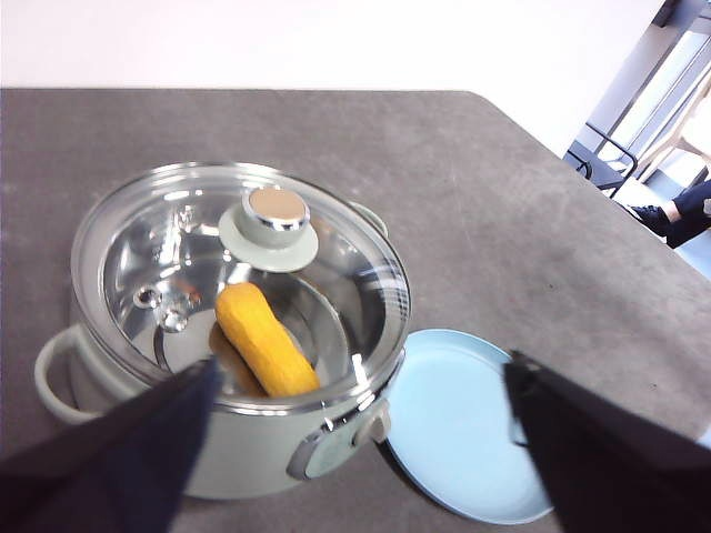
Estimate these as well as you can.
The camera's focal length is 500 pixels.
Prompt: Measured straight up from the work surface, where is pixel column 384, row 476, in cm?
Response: 0.0

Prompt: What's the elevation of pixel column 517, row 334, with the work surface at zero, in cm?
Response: 0.0

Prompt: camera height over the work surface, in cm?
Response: 40.6

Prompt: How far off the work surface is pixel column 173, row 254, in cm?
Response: 10.1

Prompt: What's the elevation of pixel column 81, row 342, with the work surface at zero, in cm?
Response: 11.9

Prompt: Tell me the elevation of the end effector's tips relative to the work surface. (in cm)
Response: 30.1

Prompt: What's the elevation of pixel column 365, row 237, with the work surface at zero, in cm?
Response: 12.7

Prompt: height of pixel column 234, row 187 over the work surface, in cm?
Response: 13.9

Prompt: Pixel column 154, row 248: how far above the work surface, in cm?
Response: 11.3

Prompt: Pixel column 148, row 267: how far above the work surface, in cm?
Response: 10.4

